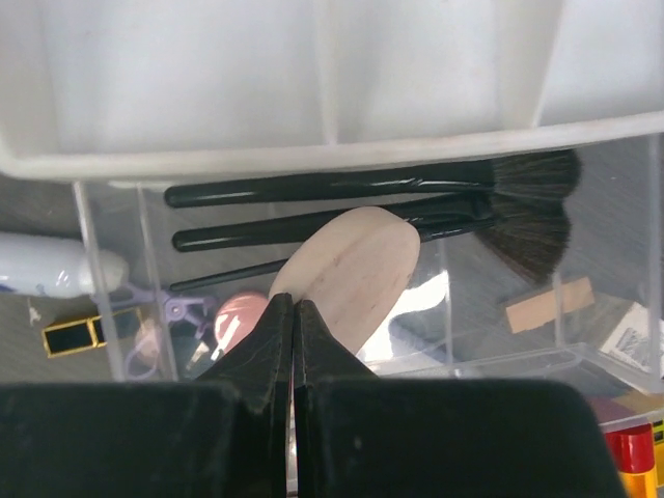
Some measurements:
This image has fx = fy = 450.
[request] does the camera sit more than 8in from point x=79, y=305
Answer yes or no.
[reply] yes
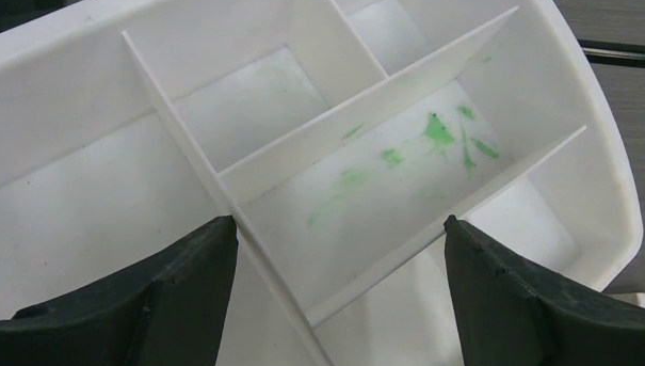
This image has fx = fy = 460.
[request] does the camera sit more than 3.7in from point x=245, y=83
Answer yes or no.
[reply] yes
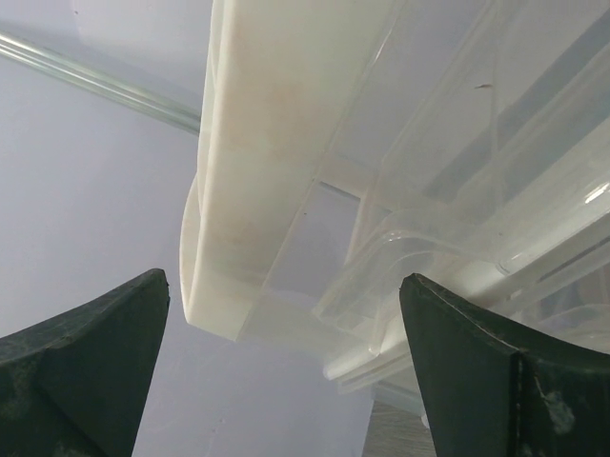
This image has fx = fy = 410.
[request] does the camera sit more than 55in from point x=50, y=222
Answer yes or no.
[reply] no
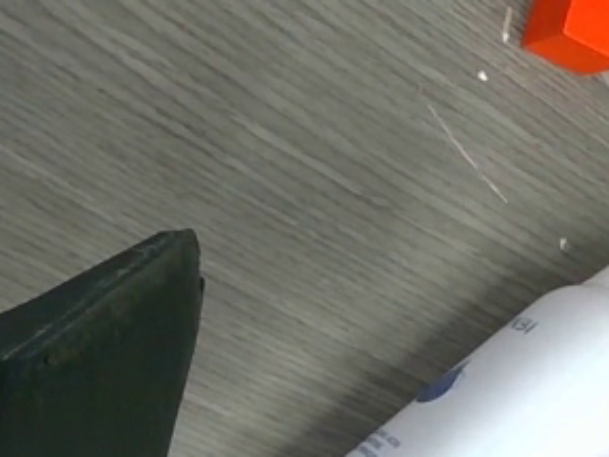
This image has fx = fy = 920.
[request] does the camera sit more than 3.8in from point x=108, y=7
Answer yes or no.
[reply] yes
